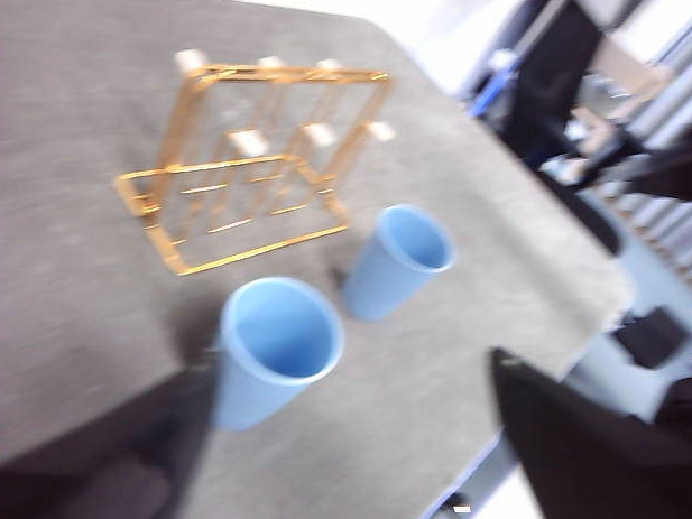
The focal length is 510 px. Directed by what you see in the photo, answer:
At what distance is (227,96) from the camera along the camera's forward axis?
670mm

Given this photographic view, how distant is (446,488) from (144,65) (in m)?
0.579

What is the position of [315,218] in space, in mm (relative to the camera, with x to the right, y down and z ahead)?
(-36, -49, 601)

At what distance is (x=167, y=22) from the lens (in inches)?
27.99

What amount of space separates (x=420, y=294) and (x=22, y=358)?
39.7 centimetres

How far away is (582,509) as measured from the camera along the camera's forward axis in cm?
9.1

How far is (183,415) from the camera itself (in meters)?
0.109

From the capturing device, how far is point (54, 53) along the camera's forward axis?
1.861 ft

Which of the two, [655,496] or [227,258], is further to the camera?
[227,258]

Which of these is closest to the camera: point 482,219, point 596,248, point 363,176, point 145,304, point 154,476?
point 154,476

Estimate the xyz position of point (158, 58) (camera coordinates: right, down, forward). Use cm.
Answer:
(-23.5, -25.2, 64.9)

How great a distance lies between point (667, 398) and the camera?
516 mm

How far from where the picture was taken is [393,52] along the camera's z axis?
40.69 inches

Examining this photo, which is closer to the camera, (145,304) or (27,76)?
(145,304)

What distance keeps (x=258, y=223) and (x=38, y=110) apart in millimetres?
236

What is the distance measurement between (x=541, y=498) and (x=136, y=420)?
82 millimetres

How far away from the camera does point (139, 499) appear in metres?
0.093

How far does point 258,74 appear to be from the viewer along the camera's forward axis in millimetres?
401

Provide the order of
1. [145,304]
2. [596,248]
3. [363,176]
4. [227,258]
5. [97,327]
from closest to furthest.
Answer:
1. [97,327]
2. [145,304]
3. [227,258]
4. [363,176]
5. [596,248]

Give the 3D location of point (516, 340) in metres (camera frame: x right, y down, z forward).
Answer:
(0.212, 0.101, 0.631)

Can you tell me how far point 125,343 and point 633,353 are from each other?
145.9cm

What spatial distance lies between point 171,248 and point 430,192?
1.357ft

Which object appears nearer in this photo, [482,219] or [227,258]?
[227,258]
